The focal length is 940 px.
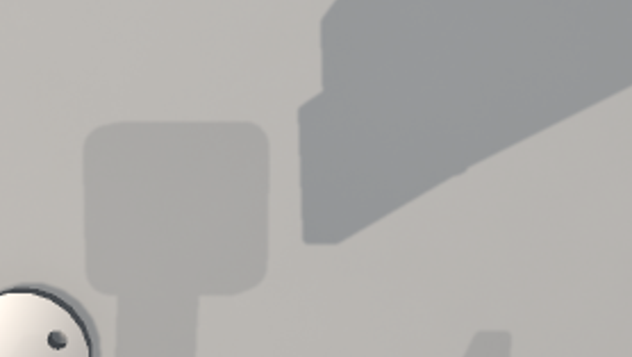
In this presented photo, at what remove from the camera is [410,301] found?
18.4 centimetres

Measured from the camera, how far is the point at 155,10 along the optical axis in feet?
0.564

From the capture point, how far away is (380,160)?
0.583ft

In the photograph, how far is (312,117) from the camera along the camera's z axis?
0.577ft
